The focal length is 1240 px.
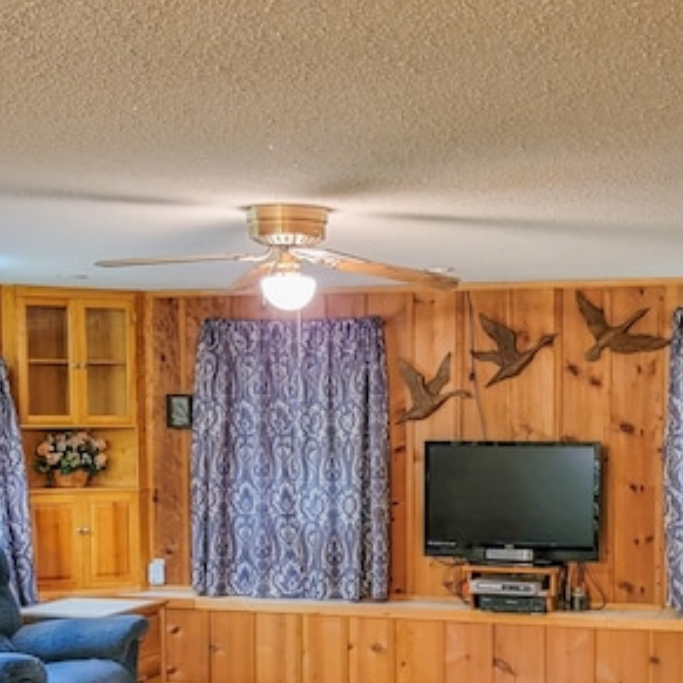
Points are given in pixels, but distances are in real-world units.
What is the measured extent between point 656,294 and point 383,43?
14.9ft

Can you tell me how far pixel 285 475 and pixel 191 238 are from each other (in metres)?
2.39

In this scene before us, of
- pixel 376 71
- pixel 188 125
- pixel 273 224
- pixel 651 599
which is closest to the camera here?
pixel 376 71

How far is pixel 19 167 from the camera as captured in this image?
384 centimetres

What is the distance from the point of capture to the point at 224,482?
294 inches

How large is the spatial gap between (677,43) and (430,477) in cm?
479

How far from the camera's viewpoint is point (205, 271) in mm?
6613

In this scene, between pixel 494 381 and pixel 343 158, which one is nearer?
pixel 343 158

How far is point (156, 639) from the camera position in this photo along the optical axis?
264 inches

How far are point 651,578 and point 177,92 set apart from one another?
470 cm

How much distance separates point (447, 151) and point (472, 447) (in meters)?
3.67

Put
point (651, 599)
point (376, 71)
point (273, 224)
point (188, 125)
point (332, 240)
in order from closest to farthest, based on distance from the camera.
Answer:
point (376, 71) → point (188, 125) → point (273, 224) → point (332, 240) → point (651, 599)

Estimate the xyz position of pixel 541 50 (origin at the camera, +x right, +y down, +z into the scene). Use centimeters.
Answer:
(40, -58, 252)

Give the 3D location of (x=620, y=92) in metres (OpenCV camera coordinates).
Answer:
(0.63, -0.56, 2.82)

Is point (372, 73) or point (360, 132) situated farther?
point (360, 132)

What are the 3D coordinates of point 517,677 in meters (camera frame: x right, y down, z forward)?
(0.95, 1.82, 6.53)

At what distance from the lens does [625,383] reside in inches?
267

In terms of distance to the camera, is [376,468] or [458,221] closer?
[458,221]

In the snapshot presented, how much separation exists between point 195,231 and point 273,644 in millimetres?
2949

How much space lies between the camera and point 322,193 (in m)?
4.12

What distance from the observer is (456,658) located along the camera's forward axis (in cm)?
669

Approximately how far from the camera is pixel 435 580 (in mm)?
7137

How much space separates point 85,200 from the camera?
14.3 feet
